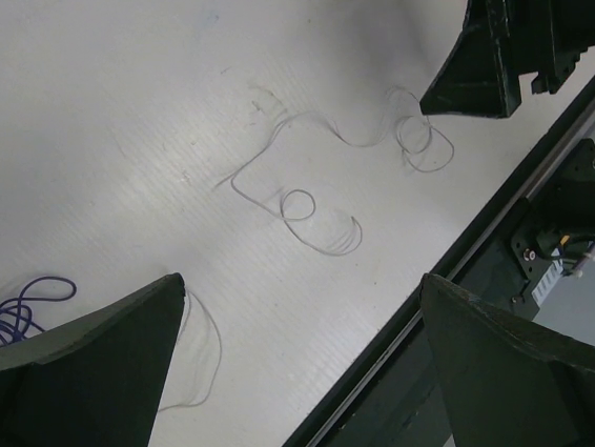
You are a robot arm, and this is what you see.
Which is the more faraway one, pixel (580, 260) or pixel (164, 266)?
Pixel (580, 260) is farther.
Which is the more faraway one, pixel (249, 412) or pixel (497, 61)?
Pixel (249, 412) is farther.
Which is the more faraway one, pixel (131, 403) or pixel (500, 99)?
Pixel (500, 99) is farther.
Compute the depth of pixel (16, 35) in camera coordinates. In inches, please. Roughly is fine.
Close to 10 inches.
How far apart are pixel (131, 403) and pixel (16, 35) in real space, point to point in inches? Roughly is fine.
Around 10 inches, point to point.
